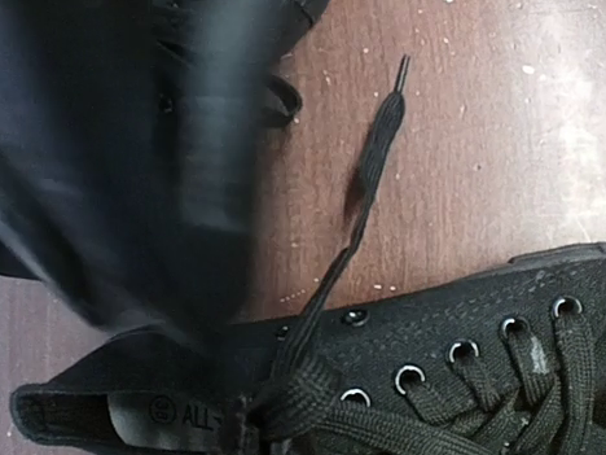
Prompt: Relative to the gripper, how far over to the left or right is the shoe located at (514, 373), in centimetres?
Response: It comes to 6.8 cm to the right.

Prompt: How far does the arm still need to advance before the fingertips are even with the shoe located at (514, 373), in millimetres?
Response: Around 5 mm to go.

